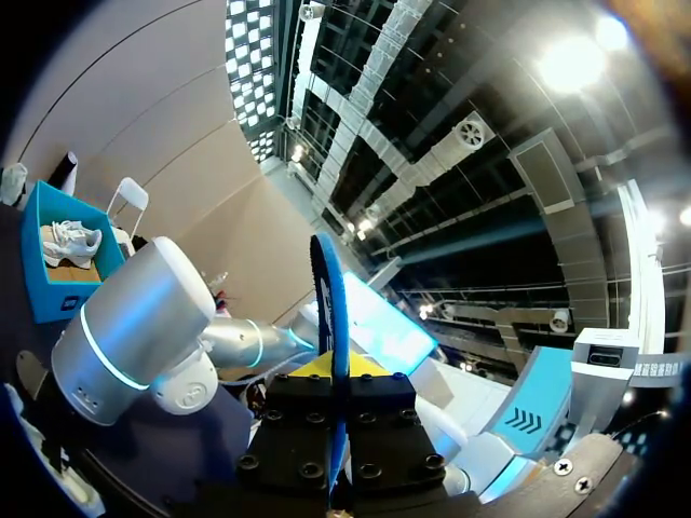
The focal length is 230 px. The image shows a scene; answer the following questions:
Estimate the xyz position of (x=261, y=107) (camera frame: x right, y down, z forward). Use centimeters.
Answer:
(-302.3, -583.3, 661.3)

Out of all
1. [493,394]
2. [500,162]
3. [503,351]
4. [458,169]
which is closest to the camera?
[493,394]

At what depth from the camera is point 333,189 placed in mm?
8931

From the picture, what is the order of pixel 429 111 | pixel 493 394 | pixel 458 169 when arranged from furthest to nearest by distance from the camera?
1. pixel 458 169
2. pixel 429 111
3. pixel 493 394

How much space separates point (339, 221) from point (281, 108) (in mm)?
5560

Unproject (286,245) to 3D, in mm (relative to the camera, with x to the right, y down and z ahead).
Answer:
(-585, -196, 2306)

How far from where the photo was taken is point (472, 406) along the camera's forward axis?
2.168 meters

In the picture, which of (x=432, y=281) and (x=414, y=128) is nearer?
(x=414, y=128)

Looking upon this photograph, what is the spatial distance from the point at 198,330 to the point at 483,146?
19.646ft

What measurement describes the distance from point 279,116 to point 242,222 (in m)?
7.767

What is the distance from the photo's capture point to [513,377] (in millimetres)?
6367

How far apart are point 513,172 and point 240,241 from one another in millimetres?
5681

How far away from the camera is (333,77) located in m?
5.150

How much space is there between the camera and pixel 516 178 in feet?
12.955

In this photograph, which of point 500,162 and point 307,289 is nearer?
point 307,289

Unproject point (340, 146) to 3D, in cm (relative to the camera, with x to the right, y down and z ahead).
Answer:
(-8.9, -391.9, 685.6)

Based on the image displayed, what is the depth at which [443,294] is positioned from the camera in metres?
8.211

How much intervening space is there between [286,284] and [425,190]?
219.39 inches

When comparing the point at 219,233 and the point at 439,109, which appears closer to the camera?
the point at 219,233

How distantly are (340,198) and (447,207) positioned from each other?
15.598 ft

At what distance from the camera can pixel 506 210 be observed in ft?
14.966

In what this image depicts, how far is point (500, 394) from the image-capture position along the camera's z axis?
2.020m

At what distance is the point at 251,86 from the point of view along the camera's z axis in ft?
18.140
